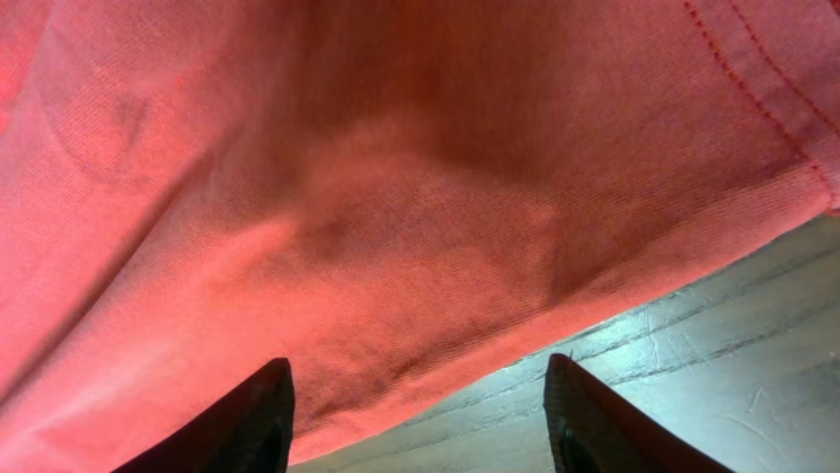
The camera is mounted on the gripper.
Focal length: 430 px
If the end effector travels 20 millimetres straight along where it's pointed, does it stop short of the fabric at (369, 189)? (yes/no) Yes
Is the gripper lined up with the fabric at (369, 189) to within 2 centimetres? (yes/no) No
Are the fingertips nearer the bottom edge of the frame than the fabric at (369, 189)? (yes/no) Yes
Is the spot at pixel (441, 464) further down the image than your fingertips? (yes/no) Yes
